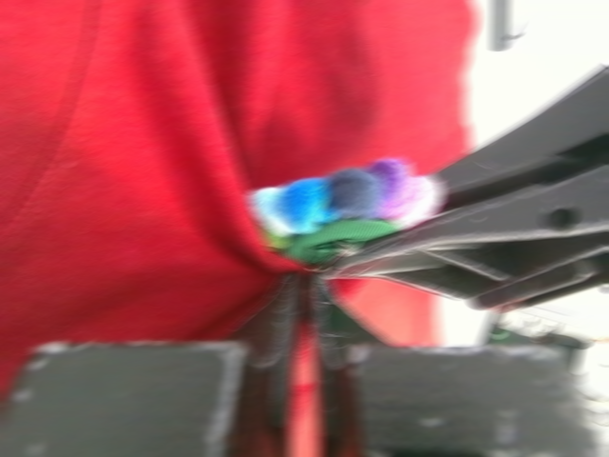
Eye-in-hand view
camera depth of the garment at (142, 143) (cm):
10
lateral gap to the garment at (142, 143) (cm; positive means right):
-4
